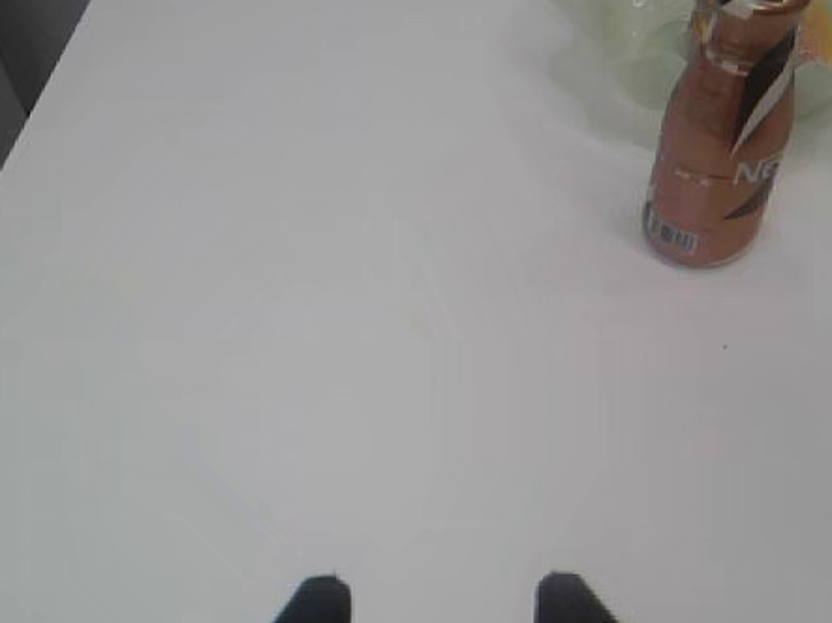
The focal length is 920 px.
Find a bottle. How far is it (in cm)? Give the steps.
Position in the image: (729, 119)
Edge pixels: (668, 103), (789, 133)
Size in the image = √((789 − 668)² + (133 − 103)²) = 125 px
True size ≈ 5.5 cm
Depth = focal length × true size ÷ size in the image = 920 × 5.5 ÷ 125 = 40.5 cm
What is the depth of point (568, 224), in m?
0.51
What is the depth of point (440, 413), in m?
0.43
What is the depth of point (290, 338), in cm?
46.7
